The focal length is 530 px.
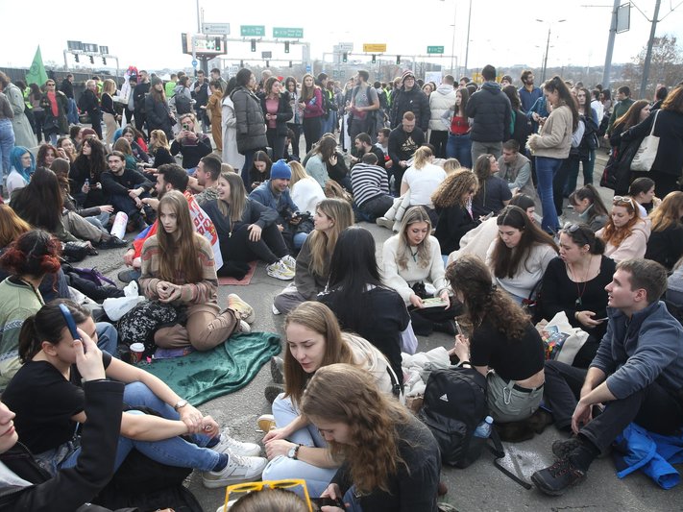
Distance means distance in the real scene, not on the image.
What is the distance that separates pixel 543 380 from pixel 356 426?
191 centimetres

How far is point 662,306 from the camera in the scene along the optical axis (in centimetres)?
327

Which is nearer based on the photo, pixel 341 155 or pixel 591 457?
pixel 591 457

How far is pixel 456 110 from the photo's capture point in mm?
9926

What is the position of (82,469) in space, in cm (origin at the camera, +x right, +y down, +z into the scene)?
(-97, 80, 201)

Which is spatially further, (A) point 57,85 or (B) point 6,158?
(A) point 57,85

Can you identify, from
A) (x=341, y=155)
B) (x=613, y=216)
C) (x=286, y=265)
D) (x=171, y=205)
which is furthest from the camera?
(x=341, y=155)

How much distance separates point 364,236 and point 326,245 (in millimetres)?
1416

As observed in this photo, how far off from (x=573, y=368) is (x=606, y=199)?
7.80 metres

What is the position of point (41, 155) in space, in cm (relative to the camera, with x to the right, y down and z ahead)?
(-431, -145, 776)

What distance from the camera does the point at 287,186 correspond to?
287 inches

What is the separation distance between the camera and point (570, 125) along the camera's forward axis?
23.8ft

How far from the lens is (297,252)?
7.25 m

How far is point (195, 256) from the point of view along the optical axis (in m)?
4.56

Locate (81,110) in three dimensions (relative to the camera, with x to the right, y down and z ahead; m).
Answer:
(-7.16, -3.99, 14.80)

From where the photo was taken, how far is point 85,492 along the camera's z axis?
2010 mm

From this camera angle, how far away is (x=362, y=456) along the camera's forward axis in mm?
2059

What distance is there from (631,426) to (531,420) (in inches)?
23.9

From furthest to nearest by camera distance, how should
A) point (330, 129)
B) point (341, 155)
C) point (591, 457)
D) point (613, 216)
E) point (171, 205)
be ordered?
point (330, 129), point (341, 155), point (613, 216), point (171, 205), point (591, 457)

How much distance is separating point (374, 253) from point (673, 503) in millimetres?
2307

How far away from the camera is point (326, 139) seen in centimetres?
898

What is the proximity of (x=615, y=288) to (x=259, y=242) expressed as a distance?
424 cm

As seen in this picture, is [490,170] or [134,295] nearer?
[134,295]
